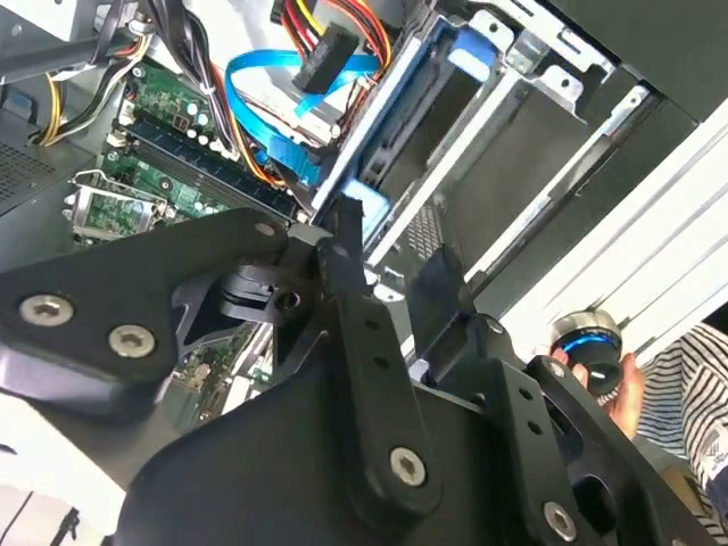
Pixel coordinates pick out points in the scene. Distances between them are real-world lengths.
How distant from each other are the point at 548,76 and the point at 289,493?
175 millimetres

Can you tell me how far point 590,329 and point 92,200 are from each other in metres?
0.45

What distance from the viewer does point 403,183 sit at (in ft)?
0.68

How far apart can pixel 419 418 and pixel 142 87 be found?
0.34 meters

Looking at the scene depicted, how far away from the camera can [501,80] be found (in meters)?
0.18

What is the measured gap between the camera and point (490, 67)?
17.4 cm

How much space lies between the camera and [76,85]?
1.083ft

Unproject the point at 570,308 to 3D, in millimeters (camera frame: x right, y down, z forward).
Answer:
(199, 36, 430)

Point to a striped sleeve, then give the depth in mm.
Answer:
(694, 377), 642 mm

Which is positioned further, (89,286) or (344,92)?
(344,92)

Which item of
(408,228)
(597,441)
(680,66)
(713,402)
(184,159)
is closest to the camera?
(597,441)

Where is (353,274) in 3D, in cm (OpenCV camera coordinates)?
(-0.2, 0.1, 10.9)

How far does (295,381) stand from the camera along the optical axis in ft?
0.25

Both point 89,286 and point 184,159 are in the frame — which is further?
point 184,159

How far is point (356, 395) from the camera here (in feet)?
0.23

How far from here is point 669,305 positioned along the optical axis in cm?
41.9

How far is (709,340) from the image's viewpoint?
2.058 ft

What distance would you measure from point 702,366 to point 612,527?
701 millimetres
